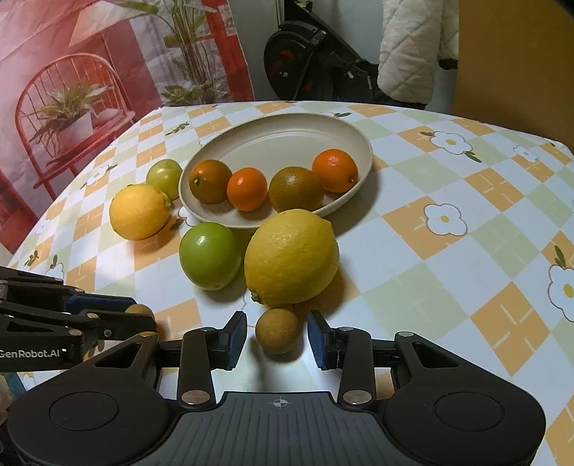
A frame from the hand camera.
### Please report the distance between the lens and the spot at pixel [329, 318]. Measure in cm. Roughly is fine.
Around 18 centimeters.

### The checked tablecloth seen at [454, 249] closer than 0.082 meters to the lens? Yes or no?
No.

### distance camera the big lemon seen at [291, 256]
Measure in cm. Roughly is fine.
Around 15 centimeters.

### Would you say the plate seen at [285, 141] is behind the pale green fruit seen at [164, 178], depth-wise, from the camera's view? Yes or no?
Yes.

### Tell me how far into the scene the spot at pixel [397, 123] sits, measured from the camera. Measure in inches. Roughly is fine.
Around 13 inches.

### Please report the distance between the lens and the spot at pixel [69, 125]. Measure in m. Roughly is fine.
Around 0.68 meters.

